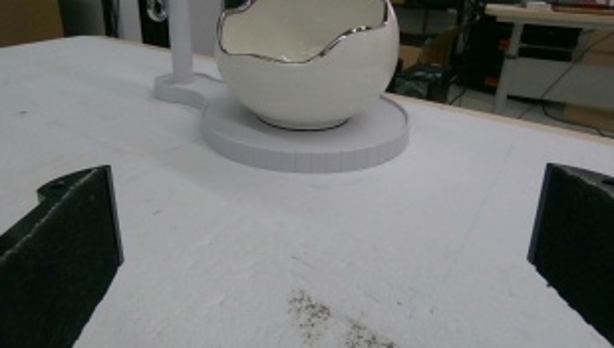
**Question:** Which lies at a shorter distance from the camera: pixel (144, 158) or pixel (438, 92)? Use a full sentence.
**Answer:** Of pixel (144, 158) and pixel (438, 92), the shallower in depth is pixel (144, 158).

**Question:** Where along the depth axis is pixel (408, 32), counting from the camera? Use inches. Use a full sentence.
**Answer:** The distance from the camera to pixel (408, 32) is 125.6 inches.

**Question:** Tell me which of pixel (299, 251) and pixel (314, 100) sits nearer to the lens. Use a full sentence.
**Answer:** Between pixel (299, 251) and pixel (314, 100), the one more in the foreground is pixel (299, 251).

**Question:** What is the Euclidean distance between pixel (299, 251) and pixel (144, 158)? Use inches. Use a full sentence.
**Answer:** Between pixel (299, 251) and pixel (144, 158), the distance is 5.8 inches.

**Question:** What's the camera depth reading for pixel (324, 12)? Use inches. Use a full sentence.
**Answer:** Pixel (324, 12) appears at a camera distance of 13.6 inches.

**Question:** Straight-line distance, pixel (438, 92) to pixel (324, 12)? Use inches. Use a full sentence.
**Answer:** The actual distance between pixel (438, 92) and pixel (324, 12) is close to 63.4 inches.

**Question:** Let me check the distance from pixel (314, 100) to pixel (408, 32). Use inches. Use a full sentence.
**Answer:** The distance separating pixel (314, 100) and pixel (408, 32) is roughly 124.2 inches.

